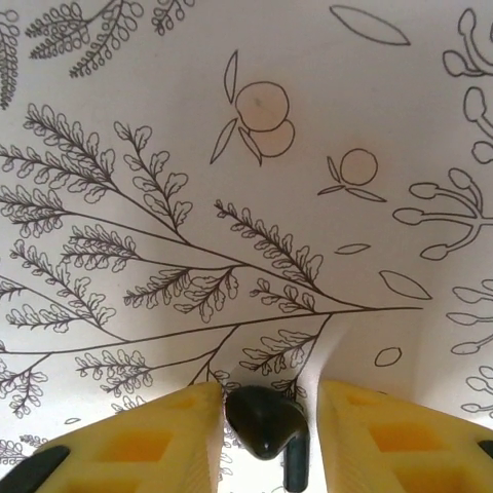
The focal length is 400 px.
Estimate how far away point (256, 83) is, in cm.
7.0
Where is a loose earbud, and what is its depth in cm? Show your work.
Position in the image: (263, 421)
Edge pixels: (253, 454), (301, 408)
Apparent span = sqrt((301 - 253)^2 + (454 - 408)^2) = 66 px
Real span ≈ 1.4 cm
Depth = focal length * real span / apparent span = 400 * 1.4 / 66 = 8.5 cm
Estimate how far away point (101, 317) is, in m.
0.092
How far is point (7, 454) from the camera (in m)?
0.112
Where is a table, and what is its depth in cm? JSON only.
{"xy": [242, 154], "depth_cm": 7.5}
